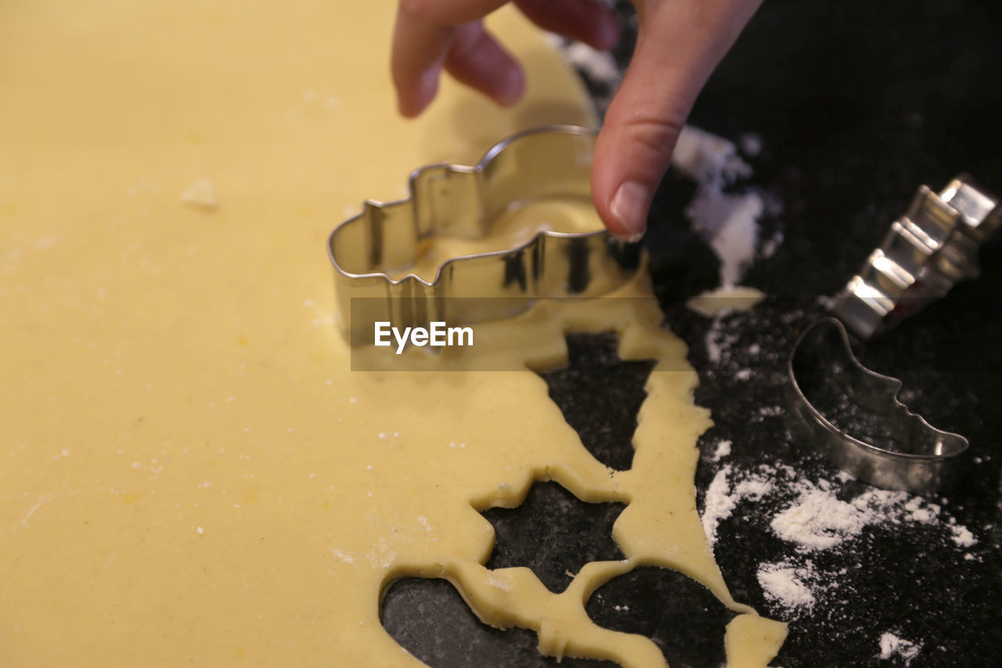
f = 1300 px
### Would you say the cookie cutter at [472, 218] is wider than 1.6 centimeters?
Yep.

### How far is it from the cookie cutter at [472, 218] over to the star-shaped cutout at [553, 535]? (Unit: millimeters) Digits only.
90

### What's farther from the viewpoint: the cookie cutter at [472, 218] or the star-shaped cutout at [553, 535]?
cookie cutter

